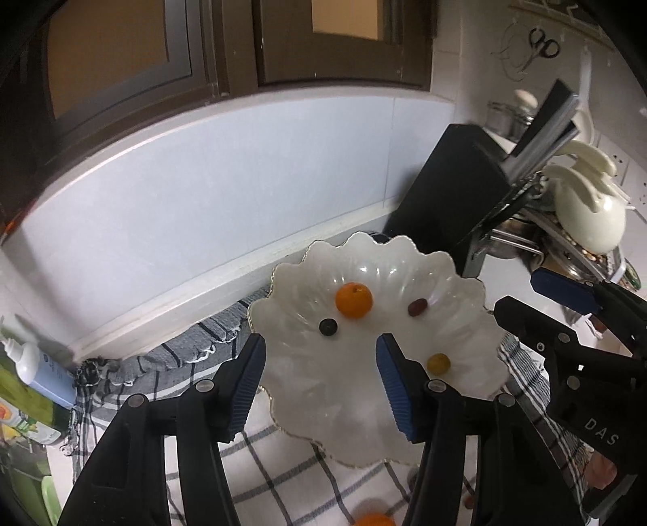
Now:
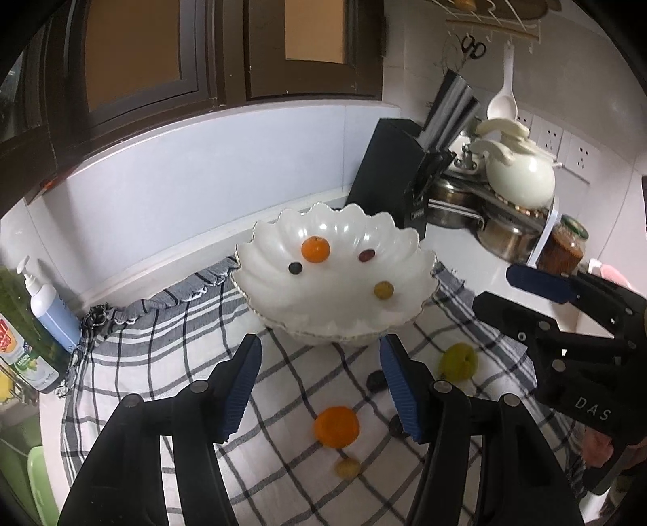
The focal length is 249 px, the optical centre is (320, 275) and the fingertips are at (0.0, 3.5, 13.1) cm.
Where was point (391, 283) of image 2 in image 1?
[447, 357]
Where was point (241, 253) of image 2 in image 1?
[257, 310]
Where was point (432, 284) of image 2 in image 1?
[502, 368]
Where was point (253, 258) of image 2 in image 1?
[273, 314]
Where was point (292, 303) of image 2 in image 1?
[323, 380]
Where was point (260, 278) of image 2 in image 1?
[282, 343]
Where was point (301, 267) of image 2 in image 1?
[336, 326]
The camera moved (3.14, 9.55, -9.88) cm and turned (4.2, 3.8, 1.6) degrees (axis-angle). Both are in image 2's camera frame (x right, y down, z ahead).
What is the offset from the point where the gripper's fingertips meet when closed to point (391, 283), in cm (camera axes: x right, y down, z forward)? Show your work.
Match in image 1: (447, 357)
Lens distortion: too large to triangulate
Depth ≈ 34.6 cm
Right of the camera ≈ 10.1 cm
Down from the camera ≈ 1.2 cm
From the fingertips = (right, down, depth) − fingertips = (10.1, 1.2, 34.6) − (0.0, 3.5, 13.1) = (10.1, -2.3, 21.5) cm
Between the fingers? no
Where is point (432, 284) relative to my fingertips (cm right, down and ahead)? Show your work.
Match in image 1: (502, 368)
Lens distortion: too large to triangulate
Depth ≈ 29.5 cm
Right of the camera ≈ 14.3 cm
Down from the camera ≈ 1.2 cm
From the fingertips = (right, down, depth) − fingertips = (14.3, 1.2, 29.5) − (0.0, 3.5, 13.1) = (14.3, -2.3, 16.4) cm
Between the fingers? no
